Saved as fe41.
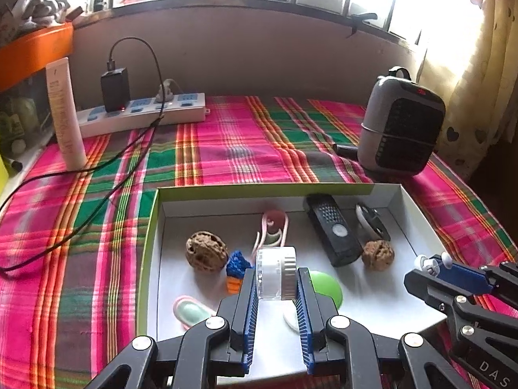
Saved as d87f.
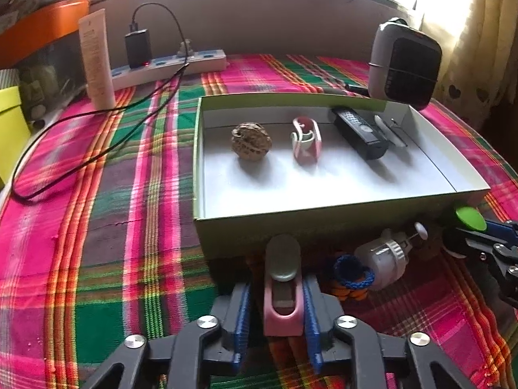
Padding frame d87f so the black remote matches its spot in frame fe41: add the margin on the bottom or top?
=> Top.
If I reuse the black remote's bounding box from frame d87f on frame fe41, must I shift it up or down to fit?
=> Down.
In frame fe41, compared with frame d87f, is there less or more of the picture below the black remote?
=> Less.
